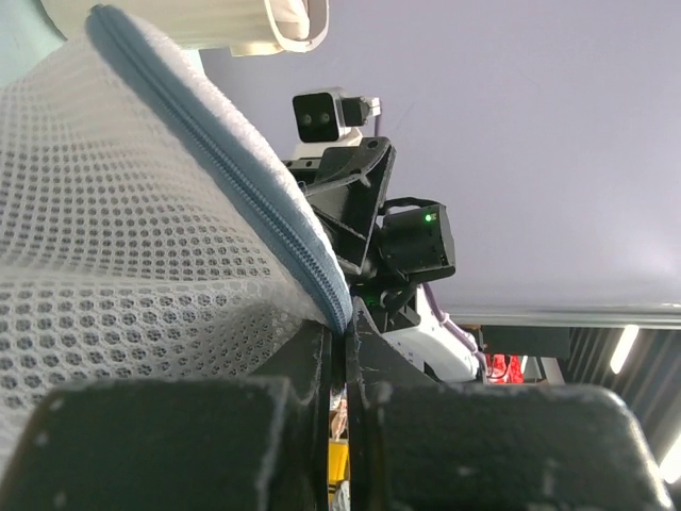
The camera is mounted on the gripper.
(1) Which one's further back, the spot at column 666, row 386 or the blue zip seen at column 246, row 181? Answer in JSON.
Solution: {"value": "spot at column 666, row 386"}
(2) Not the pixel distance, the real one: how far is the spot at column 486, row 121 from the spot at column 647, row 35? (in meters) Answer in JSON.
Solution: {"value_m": 0.226}
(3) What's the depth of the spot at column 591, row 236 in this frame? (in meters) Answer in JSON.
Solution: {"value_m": 0.736}
